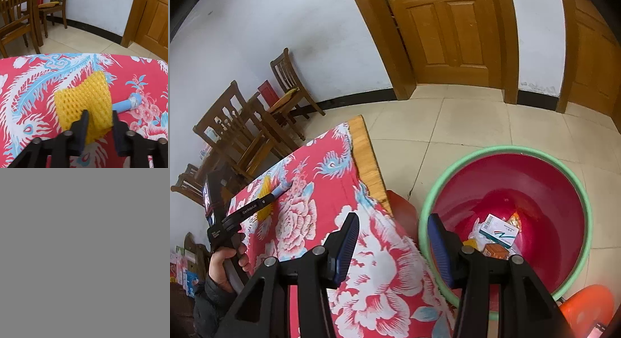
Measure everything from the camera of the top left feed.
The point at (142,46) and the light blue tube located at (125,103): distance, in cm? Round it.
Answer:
About 150 cm, straight-line.
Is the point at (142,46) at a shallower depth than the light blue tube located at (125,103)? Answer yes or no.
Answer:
No
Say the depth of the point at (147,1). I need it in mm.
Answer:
Somewhere near 834 mm.
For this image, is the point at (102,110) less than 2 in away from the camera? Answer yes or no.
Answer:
No
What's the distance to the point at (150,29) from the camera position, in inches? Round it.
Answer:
That's 41 in.
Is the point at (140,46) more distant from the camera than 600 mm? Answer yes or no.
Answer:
Yes
